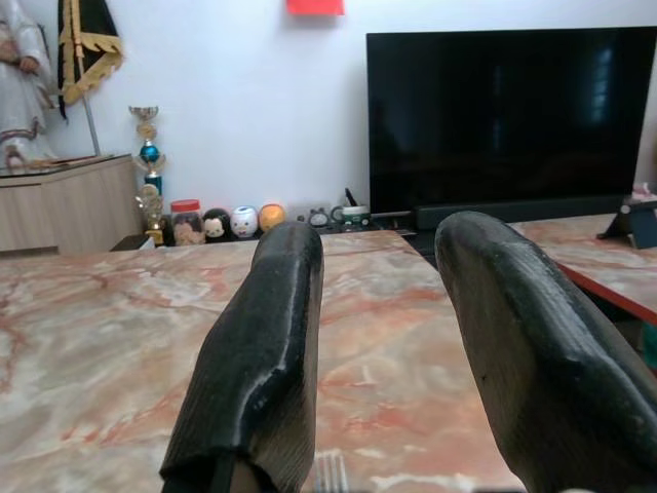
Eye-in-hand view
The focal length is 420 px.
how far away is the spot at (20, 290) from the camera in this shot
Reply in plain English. It's roughly 74.2 cm from the lens.
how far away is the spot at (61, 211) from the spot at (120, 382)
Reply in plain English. approx 77.6 cm
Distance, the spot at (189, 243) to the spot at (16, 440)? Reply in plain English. About 114.9 cm.
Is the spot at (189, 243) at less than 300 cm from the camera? Yes
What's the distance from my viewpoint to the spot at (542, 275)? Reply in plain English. I'd estimate 6.6 cm.
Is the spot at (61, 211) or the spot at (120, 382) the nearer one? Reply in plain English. The spot at (120, 382), by the look of it.
